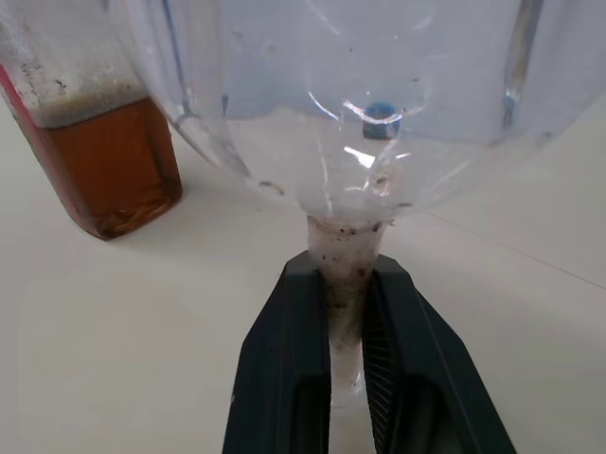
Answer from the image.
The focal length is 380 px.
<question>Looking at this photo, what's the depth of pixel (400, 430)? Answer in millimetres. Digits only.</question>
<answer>65</answer>
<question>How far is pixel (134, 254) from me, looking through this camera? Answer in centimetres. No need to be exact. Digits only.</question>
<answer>18</answer>
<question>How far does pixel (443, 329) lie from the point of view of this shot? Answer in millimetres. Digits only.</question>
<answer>66</answer>
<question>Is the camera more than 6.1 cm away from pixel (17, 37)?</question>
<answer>Yes</answer>
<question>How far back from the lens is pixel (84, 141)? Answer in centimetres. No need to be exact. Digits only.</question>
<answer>16</answer>
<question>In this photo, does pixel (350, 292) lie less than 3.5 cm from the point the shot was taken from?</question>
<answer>No</answer>
